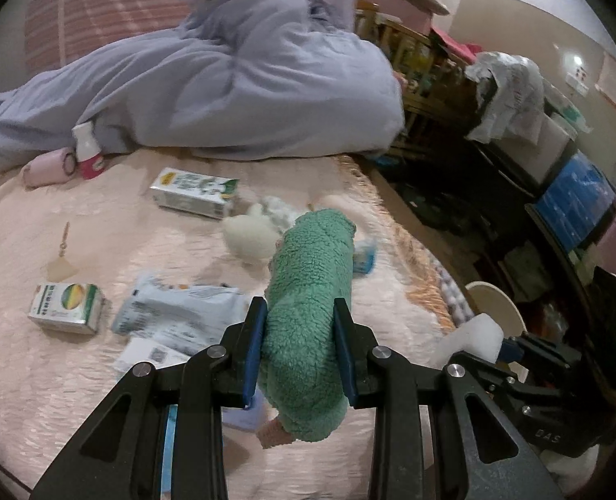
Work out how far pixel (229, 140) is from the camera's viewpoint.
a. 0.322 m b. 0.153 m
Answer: a
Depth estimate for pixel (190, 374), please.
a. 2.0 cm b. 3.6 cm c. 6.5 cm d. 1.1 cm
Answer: c
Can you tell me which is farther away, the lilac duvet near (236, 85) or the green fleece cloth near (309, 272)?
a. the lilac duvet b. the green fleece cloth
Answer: a
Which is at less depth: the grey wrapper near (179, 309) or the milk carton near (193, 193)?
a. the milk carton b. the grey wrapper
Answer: b
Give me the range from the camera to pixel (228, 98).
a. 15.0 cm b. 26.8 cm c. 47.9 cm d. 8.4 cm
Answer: b
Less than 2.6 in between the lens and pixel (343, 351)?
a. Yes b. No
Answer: b
